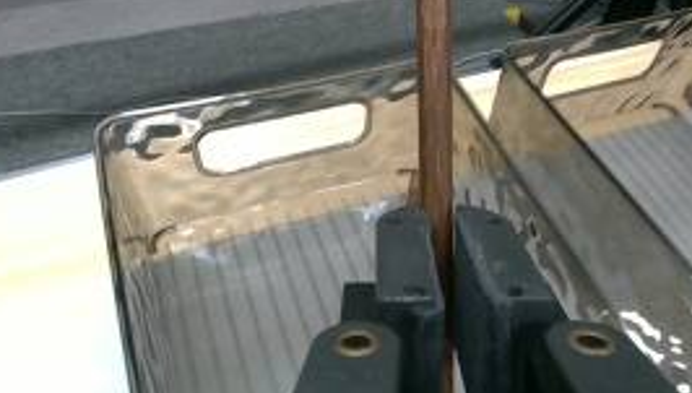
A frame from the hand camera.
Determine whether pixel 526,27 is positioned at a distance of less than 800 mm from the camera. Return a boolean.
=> false
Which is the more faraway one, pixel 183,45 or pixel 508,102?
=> pixel 183,45
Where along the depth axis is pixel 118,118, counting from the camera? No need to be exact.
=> 235 mm
